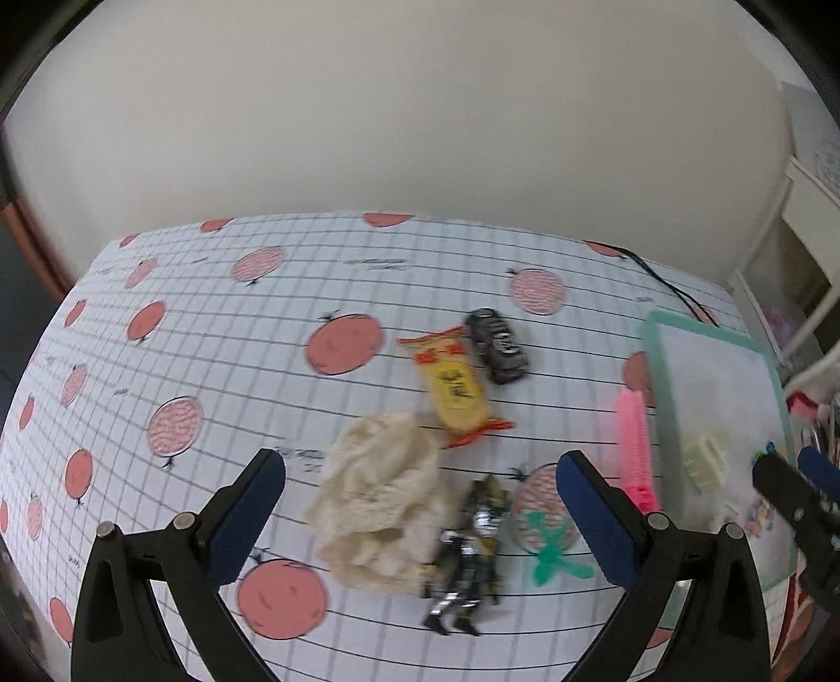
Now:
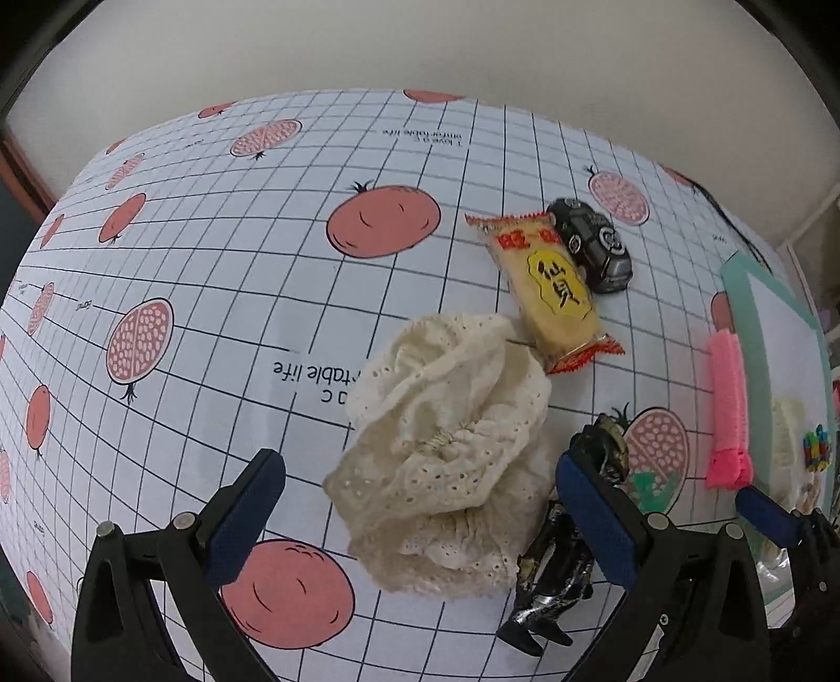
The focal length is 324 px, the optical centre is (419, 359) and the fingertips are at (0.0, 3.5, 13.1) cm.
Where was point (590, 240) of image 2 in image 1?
[490, 345]
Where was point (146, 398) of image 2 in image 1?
[184, 468]
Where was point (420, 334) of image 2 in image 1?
[363, 428]
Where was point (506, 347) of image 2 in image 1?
[411, 433]
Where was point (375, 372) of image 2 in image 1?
[336, 452]
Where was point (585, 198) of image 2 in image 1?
[501, 302]
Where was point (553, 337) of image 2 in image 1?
[450, 423]
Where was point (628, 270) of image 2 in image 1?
[522, 363]
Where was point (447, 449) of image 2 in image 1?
[374, 496]
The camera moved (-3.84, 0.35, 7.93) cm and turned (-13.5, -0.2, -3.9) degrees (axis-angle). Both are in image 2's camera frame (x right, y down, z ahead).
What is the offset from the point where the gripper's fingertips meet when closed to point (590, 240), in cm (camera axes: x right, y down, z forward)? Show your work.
Same point in image 1: (490, 345)
Lens distortion: too large to triangulate
Depth by eye ≈ 15.2 cm
Right of the camera ≈ 9.4 cm
Down from the camera ≈ -6.6 cm
From the fingertips = (right, down, depth) − fingertips = (9.4, -6.6, 15.2) − (0.0, 3.5, 13.1) = (9.4, -10.1, 2.1) cm
Would closing now pinch that exact spot? no
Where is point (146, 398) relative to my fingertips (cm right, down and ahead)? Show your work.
Same point in image 1: (184, 468)
Lens distortion: too large to triangulate
Depth by eye ≈ 13.4 cm
Right of the camera ≈ -15.5 cm
Down from the camera ≈ 2.2 cm
From the fingertips = (right, down, depth) − fingertips = (-15.5, 2.2, 13.4) − (0.0, 3.5, 13.1) = (-15.5, -1.3, 0.3) cm
Would closing now pinch that exact spot? no
